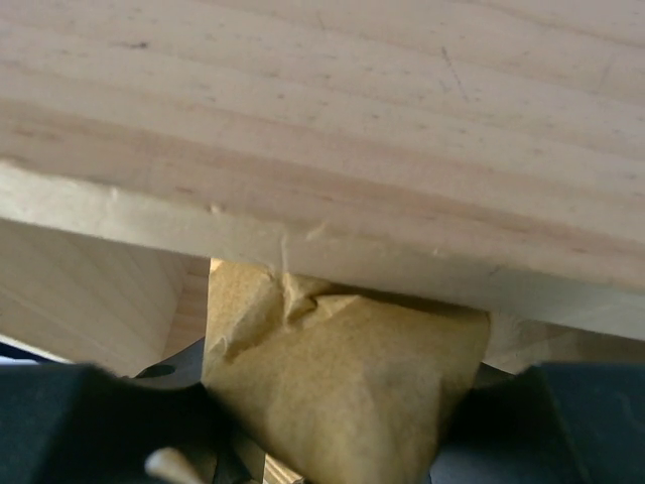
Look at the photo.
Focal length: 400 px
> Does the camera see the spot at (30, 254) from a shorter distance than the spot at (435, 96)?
No
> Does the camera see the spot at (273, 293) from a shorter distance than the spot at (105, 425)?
No
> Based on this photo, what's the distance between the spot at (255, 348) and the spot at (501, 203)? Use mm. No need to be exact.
The direct distance between the spot at (255, 348) and the spot at (501, 203) works out to 45 mm.
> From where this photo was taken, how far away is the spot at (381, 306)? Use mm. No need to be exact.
From where the picture was taken, the spot at (381, 306) is about 65 mm away.
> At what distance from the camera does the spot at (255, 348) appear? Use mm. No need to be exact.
From where the picture was taken, the spot at (255, 348) is about 67 mm away.
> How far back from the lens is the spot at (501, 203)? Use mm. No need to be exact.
The distance from the camera to the spot at (501, 203) is 47 mm.
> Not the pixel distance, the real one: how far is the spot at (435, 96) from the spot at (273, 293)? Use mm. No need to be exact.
Between the spot at (435, 96) and the spot at (273, 293), the distance is 38 mm.
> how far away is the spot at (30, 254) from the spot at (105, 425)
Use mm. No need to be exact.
The direct distance between the spot at (105, 425) and the spot at (30, 254) works out to 172 mm.
